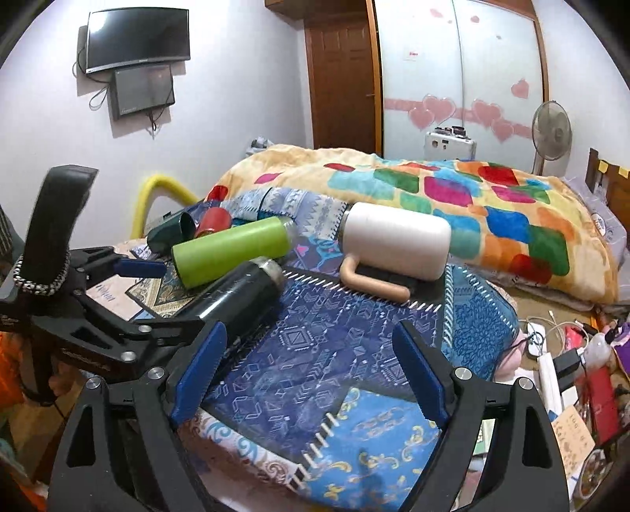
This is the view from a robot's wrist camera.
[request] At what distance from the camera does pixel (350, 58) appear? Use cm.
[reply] 195.1 centimeters.
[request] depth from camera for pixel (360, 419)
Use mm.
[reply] 162 millimeters.
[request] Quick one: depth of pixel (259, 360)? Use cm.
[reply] 21.6 centimeters.
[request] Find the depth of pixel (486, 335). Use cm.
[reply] 27.7 centimeters.
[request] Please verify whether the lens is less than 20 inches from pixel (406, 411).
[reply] Yes.
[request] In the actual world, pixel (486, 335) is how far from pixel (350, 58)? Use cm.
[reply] 287.4 centimeters.
